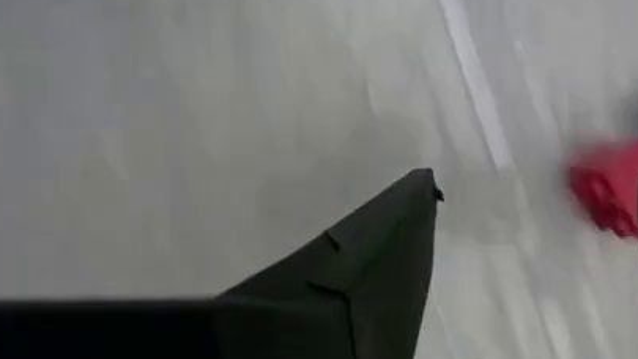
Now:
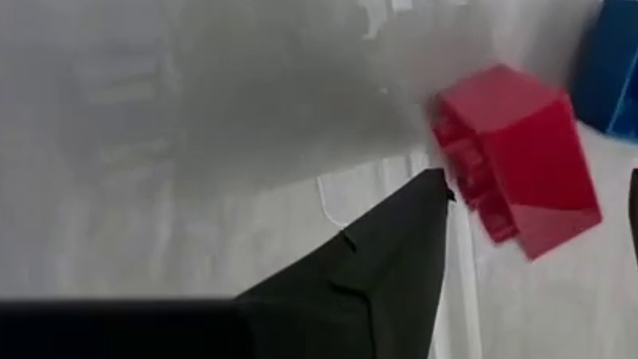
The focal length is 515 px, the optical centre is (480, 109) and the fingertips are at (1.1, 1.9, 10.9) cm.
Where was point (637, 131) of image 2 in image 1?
out of view
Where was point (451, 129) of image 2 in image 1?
[581, 182]
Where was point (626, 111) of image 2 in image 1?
out of view
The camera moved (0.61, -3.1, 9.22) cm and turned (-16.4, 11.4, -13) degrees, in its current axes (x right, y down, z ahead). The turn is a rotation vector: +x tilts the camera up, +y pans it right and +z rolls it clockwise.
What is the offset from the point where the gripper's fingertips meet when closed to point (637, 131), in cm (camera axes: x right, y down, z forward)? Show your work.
Match in image 1: out of view, so can't triangulate
Depth ≈ 12.4 cm
Right of the camera = (x - centre x) × depth / focal length = (637 - 480) × 12.4 / 515 = 3.8 cm
Down from the camera = (y - centre y) × depth / focal length = (131 - 109) × 12.4 / 515 = 0.5 cm
From the fingertips = (right, down, depth) - fingertips = (3.8, 0.5, 12.4) - (1.1, 1.9, 10.9) = (2.7, -1.4, 1.5) cm
Between the fingers? no
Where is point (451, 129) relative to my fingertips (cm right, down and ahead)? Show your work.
Match in image 1: (581, 182)
Lens distortion: small
Corrected for the turn = (581, 182) rotated by (16.4, -11.4, 13) degrees = (475, 43)
Shift in y = 43 - 129 = -86 px
Pixels from centre = 43 - 109 = -66 px
Depth = (focal length × move down - pixels from centre × move ahead) / shift = (515 × (-3.1) - (-66) × 9.22) / (-86) = (-1596.5 - (-608.52)) / (-86) = -987.98 / (-86) = 11.5 cm
Right of the camera = (x - centre x) × depth / focal length = (451 - 480) × 11.5 / 515 = -0.6 cm
Down from the camera = (y - centre y) × depth / focal length = (129 - 109) × 11.5 / 515 = 0.4 cm
From the fingertips = (right, down, depth) - fingertips = (-0.6, 0.4, 11.5) - (1.1, 1.9, 10.9) = (-1.7, -1.5, 0.6) cm
Between the fingers? maybe
